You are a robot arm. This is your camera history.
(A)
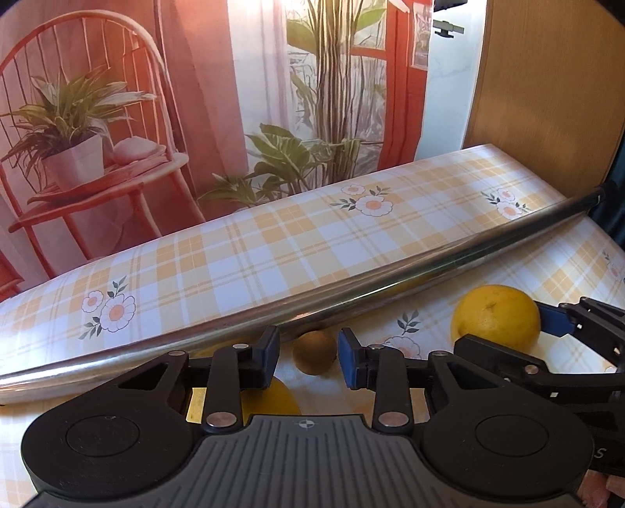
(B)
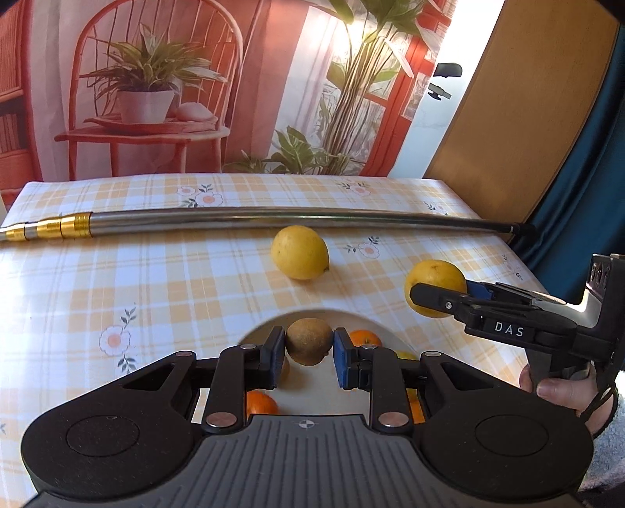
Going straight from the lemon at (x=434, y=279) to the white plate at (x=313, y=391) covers 14.1 cm.
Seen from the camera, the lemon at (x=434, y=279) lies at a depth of 23.8 cm.
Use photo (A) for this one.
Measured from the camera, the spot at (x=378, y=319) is 20.6 cm away.
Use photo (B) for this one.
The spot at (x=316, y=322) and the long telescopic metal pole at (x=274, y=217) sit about 23.1 cm from each other.
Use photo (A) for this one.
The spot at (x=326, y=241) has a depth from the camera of 26.7 cm.
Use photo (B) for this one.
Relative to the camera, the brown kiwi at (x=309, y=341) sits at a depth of 13.5 cm.
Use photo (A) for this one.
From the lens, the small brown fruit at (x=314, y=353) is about 17.3 cm away.
